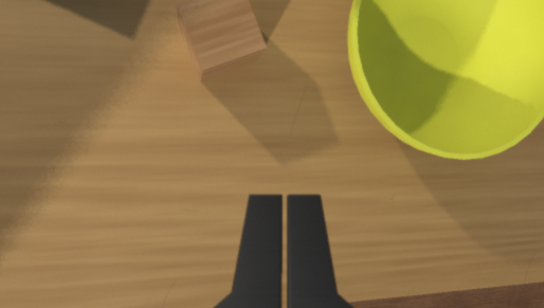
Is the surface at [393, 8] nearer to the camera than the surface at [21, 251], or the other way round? surface at [21, 251]
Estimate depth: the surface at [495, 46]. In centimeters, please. 27.6
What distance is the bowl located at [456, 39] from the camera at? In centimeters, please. 28.0
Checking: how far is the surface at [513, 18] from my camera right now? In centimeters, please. 26.7
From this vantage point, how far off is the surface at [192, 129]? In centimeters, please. 25.0
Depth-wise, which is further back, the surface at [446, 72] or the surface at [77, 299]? surface at [446, 72]
